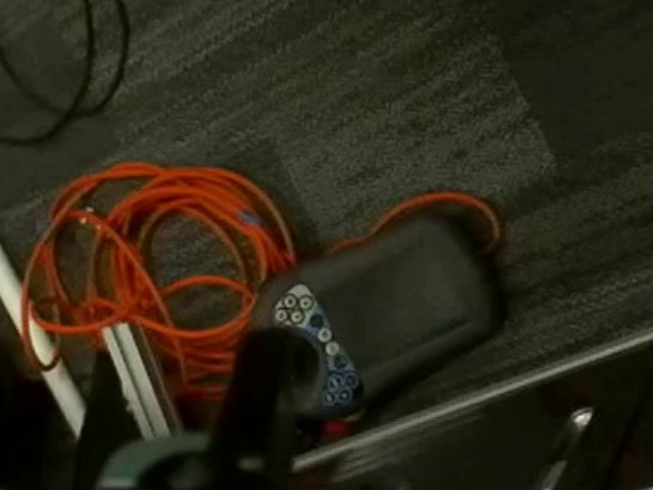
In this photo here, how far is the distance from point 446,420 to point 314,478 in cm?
15.5

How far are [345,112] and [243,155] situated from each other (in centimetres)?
14.7

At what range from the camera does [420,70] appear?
1.180 metres

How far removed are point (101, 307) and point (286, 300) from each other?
289 mm

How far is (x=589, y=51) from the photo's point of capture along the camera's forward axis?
3.595 ft

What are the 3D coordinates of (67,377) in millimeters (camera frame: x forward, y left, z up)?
(1494, 346, -178)

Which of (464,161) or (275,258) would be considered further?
(275,258)

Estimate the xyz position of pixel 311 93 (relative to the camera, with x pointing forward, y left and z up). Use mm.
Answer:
(1244, 16, 174)

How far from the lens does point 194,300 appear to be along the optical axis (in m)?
1.371

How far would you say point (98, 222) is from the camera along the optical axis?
1371 millimetres

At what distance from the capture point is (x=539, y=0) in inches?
43.40

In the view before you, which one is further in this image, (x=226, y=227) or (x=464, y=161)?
(x=226, y=227)

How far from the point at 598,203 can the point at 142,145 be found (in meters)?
0.568

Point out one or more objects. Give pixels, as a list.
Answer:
- orange cable (153, 255)

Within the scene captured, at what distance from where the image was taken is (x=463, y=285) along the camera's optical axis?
3.896ft

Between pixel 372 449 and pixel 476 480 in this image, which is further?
pixel 372 449

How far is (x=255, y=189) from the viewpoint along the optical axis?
4.284 ft

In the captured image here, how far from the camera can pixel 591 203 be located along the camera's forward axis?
3.746 ft
